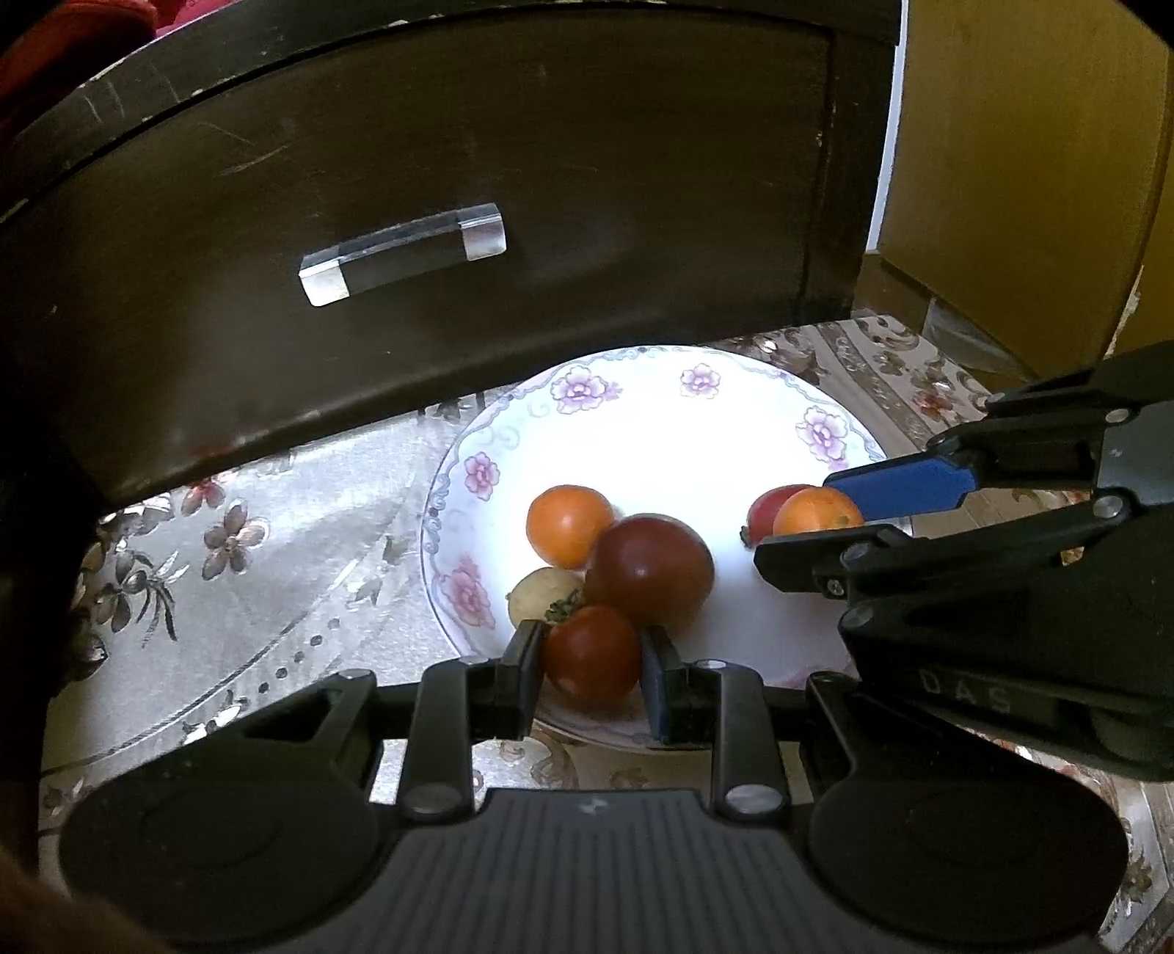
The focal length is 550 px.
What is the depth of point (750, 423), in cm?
23.3
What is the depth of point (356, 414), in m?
0.264
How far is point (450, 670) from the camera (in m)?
0.097
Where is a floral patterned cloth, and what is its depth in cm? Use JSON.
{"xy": [257, 514], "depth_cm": 23.2}
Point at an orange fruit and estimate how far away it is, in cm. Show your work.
Location: (566, 525)
Opposite edges: (542, 559), (589, 488)
Apparent span = sqrt((589 - 542)^2 + (559 - 488)^2) = 85 px
Physical span: about 3.0 cm
Depth = focal length * physical span / apparent span = 550 * 3.0 / 85 = 19.4 cm
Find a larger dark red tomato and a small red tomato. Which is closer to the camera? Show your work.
Larger dark red tomato: pixel (652, 569), depth: about 15.8 cm
Small red tomato: pixel (591, 654), depth: about 13.7 cm
Comparison: 13.7 < 15.8
Answer: small red tomato
